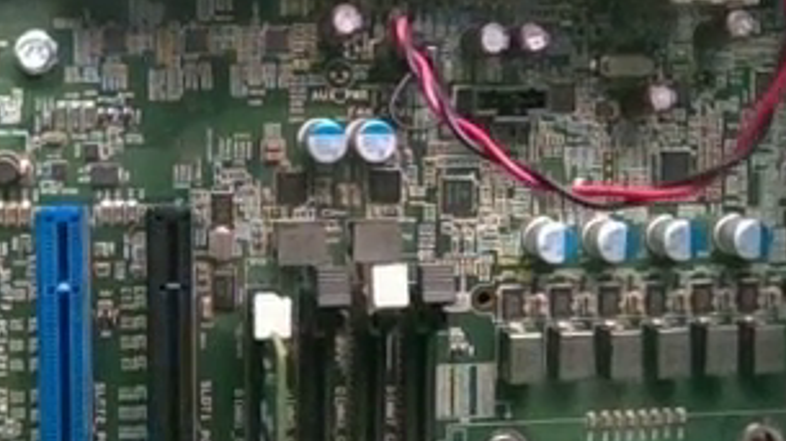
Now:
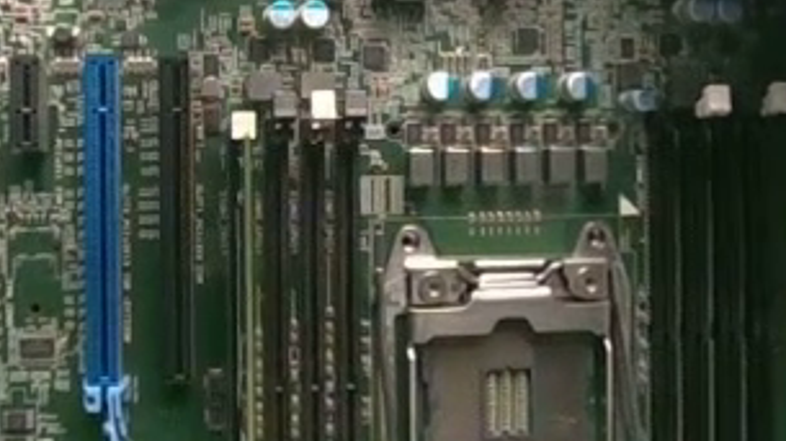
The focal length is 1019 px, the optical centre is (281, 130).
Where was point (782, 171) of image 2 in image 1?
out of view
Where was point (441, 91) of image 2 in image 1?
[556, 251]
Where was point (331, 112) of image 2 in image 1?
[401, 296]
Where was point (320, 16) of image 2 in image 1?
[384, 145]
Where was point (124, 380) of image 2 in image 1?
out of view
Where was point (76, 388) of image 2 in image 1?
out of view
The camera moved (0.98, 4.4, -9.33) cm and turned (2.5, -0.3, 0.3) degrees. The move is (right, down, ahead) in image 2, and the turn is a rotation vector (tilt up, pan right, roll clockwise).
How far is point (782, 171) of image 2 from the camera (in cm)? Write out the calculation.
Match in image 1: out of view, so can't triangulate
Estimated depth ≈ 31.3 cm
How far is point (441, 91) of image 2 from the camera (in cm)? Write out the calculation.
Match in image 1: (556, 251)
Lens distortion: small
With the camera's turn undone = (556, 251) rotated by (-2.5, 0.3, -0.3) degrees = (564, 295)
Parallax in y = 295 − 91 = 204 px
Pixels from centre = 295 − 130 = 165 px
Depth = (focal length × move down − pixels from centre × move ahead) / parallax = (1019 × 4.4 − 165 × (-9.33)) / 204 = (4483.6 − (-1539.45)) / 204 = 6023.05 / 204 = 29.5 cm
